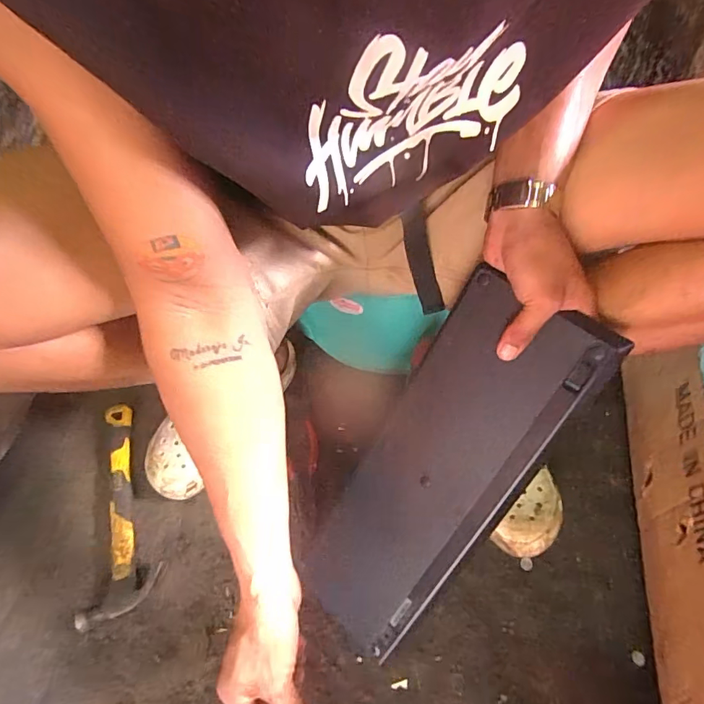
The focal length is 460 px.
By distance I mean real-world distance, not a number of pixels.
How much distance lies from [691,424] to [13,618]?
2.514 feet

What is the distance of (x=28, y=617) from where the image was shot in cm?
53.4

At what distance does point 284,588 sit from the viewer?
39.1 cm

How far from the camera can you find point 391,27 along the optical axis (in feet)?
0.75

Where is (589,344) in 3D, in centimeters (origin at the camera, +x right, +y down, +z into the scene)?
(19.2, -0.6, 37.2)

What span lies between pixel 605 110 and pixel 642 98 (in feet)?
0.09

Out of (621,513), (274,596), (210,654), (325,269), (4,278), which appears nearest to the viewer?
(4,278)

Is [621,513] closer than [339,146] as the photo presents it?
No

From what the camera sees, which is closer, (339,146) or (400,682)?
(339,146)

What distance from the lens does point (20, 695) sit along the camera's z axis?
0.49 m

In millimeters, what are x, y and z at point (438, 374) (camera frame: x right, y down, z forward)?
(85, 22, 452)

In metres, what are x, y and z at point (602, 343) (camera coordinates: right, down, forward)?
(0.201, -0.007, 0.369)

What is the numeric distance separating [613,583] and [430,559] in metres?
0.25

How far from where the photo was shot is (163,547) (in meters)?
0.58

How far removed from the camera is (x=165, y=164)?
25.4 cm

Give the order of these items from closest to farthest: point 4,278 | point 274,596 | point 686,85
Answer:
point 4,278 < point 686,85 < point 274,596

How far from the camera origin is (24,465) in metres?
0.63

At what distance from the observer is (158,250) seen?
28.4 cm

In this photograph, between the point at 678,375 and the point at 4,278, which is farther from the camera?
the point at 678,375

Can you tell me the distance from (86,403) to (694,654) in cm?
77.5

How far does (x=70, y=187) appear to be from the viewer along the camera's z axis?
30.2 centimetres

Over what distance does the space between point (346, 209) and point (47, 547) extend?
0.56m

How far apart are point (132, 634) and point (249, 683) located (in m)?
0.24
